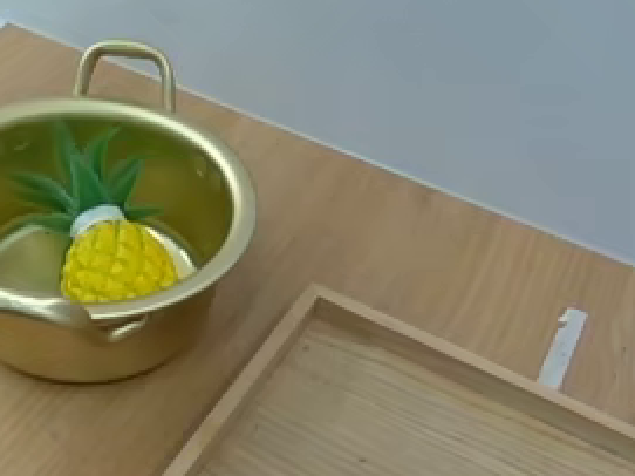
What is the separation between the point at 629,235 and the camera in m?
0.555

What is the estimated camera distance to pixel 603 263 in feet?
1.842

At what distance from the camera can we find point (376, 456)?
414mm

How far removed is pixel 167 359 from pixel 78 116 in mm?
138

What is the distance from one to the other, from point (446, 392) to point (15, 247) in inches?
9.46

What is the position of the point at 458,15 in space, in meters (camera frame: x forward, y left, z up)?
(0.526, -0.075, 0.120)

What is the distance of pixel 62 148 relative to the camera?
482 mm

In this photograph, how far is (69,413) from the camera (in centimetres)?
41.4

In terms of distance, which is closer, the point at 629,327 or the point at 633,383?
the point at 633,383

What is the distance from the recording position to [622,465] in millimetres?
432

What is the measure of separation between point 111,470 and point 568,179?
315 millimetres

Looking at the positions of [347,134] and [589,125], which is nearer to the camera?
[589,125]

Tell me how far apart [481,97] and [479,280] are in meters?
0.105

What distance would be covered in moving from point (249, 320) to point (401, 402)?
0.307ft

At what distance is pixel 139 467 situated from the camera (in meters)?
0.398

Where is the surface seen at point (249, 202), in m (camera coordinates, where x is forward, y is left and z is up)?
(0.441, 0.033, 0.016)

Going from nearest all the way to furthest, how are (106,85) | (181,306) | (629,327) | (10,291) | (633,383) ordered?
(10,291), (181,306), (633,383), (629,327), (106,85)

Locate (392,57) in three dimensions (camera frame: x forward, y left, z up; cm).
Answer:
(55.7, -4.2, 10.4)

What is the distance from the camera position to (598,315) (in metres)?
0.524

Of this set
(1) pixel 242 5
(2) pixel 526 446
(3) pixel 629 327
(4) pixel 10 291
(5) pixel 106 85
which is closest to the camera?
(4) pixel 10 291

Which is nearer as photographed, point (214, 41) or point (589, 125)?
point (589, 125)

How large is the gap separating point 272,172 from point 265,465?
9.07 inches

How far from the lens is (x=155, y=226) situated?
1.650 ft
